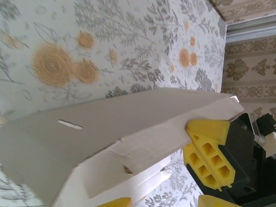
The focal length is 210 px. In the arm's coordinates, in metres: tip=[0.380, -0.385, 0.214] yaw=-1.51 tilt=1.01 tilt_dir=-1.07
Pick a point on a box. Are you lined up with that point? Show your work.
Box: at (96, 140)
Going straight down, the gripper lands at: (84, 181)
Offset right in the picture ≈ 0.017 m
Offset up in the picture ≈ 0.023 m
Picture right, in the arm's axes = (cos(yaw), sin(yaw)) = (cos(-1.51), sin(-1.51)) = (0.061, -0.998)
Picture up, in the arm's axes = (-sin(yaw), cos(yaw)) = (0.998, 0.061)
Move = offset right · picture right + offset up · picture up = 0.017 · (0.061, -0.998) + 0.023 · (0.998, 0.061) = (0.024, -0.016) m
Target = tip + move = (0.380, -0.385) + (0.024, -0.016) = (0.404, -0.401) m
Length of the move = √(0.024² + (-0.016)²) = 0.029 m
Lined up (within 0.02 m)? 0.029 ≥ 0.02, so no
